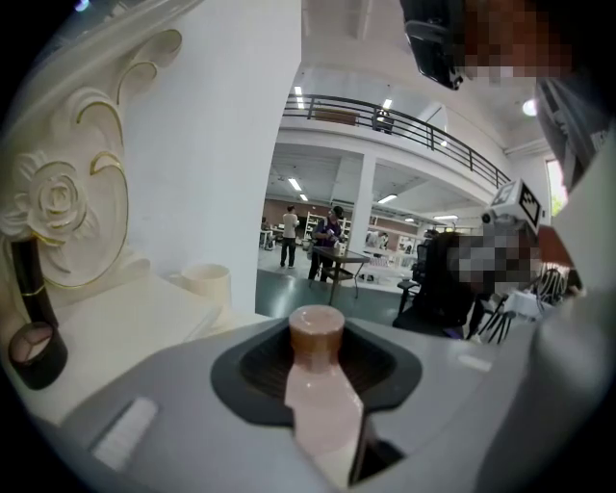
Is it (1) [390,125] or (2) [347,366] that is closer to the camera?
(2) [347,366]

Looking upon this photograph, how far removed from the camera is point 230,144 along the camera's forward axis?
1.020 ft

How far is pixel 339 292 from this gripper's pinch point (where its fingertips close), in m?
2.220

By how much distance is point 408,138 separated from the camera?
208.4 cm

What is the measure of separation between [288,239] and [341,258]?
5.596 ft

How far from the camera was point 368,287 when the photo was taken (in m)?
2.491

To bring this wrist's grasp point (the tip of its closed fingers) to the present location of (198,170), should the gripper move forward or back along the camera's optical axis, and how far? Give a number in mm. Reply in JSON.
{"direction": "forward", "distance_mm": 130}

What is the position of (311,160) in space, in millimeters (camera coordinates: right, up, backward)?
(12, 1824, -2760)

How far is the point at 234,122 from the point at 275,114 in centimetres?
33.1

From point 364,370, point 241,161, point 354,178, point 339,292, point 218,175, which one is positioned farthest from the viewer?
point 354,178

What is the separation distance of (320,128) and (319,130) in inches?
1.56

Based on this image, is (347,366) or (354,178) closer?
(347,366)

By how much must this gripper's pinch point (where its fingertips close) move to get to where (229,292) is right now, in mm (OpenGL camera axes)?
(-146, -22, -113)

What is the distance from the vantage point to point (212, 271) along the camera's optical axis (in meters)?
0.248

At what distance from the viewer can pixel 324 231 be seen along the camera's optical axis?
89.22 inches

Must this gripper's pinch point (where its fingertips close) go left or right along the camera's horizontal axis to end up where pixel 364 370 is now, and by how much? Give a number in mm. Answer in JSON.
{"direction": "right", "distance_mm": 27}

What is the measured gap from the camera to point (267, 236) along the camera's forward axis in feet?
13.206

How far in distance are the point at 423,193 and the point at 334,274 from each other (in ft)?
10.444

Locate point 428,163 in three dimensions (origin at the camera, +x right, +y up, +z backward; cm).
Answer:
(215.2, 154.9, -200.0)

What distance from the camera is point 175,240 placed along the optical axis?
0.222 m

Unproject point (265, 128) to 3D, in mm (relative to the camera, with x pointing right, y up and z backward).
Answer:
(-177, 465, -459)

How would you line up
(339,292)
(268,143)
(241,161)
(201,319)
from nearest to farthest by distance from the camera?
(201,319) → (241,161) → (268,143) → (339,292)

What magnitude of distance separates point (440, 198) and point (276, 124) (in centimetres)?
424.1

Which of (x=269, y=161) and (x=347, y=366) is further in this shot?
(x=269, y=161)

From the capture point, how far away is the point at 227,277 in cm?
21.5

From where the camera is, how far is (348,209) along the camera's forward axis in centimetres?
395.4

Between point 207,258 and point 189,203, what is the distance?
0.150m
